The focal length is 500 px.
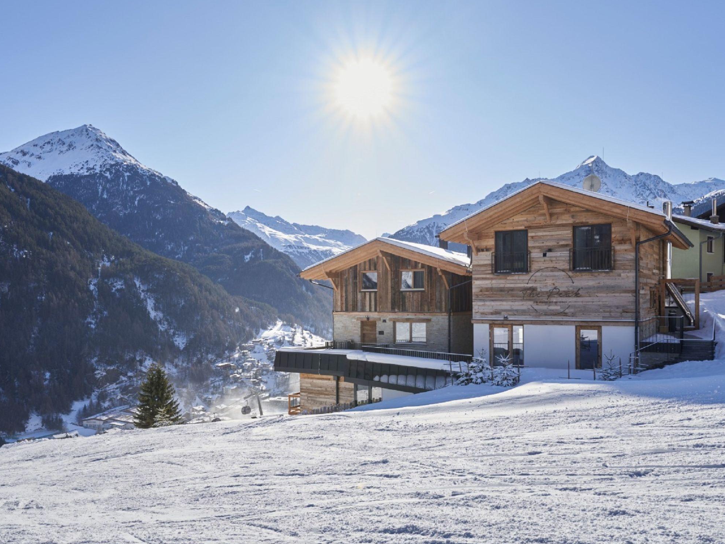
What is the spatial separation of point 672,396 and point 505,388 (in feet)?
16.8

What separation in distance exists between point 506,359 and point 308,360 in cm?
890

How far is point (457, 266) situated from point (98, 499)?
697 inches

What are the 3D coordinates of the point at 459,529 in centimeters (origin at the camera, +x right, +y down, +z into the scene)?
(86, 229, 445)

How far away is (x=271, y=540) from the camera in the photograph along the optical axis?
15.1 ft

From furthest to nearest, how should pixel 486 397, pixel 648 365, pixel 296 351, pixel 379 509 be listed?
pixel 296 351 > pixel 648 365 > pixel 486 397 > pixel 379 509

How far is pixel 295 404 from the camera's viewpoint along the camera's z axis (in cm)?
2651

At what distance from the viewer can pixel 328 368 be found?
2215 cm

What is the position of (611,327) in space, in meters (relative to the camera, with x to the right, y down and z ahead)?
(8.54, 1.90, 17.22)

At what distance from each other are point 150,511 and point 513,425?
5.61m

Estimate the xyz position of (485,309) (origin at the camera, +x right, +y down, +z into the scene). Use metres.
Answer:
(4.74, 1.45, 19.29)

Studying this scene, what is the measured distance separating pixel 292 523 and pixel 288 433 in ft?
15.7

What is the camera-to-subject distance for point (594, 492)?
5067 millimetres

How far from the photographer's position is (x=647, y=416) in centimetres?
797

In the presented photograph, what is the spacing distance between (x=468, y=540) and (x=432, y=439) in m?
3.84

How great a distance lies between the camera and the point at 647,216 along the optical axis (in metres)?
16.2

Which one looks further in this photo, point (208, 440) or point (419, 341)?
point (419, 341)

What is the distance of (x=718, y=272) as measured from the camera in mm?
38574

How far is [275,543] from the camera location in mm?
4540

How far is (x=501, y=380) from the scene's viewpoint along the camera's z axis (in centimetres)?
1490

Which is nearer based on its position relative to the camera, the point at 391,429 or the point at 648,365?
the point at 391,429

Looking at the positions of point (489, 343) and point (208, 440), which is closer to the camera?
point (208, 440)

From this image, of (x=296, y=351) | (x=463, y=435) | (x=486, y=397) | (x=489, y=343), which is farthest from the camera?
(x=296, y=351)
